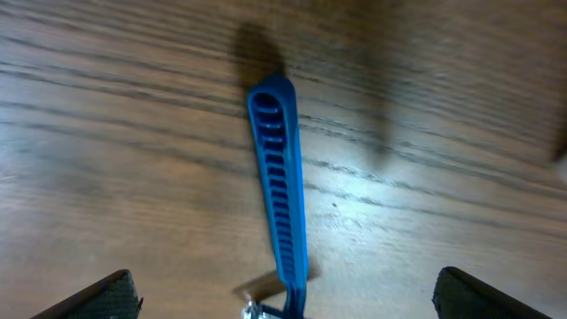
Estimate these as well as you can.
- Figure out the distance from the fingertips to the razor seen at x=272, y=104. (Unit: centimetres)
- Approximately 5.4 cm.
